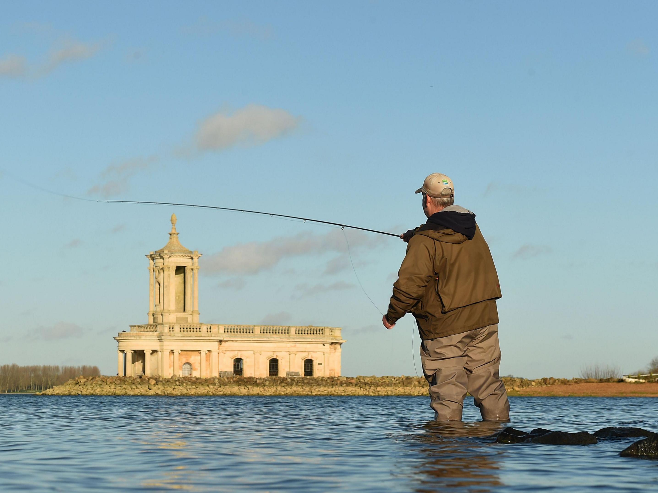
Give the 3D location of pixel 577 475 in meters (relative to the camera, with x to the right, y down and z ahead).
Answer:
(1.88, 1.73, 7.18)

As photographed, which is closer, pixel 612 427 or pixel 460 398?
pixel 460 398

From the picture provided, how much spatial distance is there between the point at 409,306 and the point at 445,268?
0.52m

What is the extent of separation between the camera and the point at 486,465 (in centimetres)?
732

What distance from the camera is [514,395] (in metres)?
54.4

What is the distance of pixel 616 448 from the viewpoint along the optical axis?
30.0ft

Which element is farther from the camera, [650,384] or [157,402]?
[650,384]

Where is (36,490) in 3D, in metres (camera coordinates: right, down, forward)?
(-2.03, 1.70, 6.45)

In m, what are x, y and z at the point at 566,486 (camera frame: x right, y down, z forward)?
(1.64, 1.66, 6.57)

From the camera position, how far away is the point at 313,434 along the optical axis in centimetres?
1117

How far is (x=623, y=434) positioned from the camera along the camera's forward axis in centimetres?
1043

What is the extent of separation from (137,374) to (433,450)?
54012 mm

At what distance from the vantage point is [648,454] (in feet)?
27.3

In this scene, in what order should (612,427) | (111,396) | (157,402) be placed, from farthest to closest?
(111,396)
(157,402)
(612,427)

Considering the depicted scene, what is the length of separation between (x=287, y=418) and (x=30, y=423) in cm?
412

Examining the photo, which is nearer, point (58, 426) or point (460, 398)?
point (460, 398)

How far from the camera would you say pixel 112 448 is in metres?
9.65

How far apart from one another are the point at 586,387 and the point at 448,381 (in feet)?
162

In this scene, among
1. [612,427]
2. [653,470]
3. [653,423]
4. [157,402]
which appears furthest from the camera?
[157,402]

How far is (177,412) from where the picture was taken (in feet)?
62.6

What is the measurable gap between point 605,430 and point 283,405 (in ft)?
49.7

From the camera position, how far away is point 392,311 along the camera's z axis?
943 centimetres

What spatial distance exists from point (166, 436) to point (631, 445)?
5.26 metres
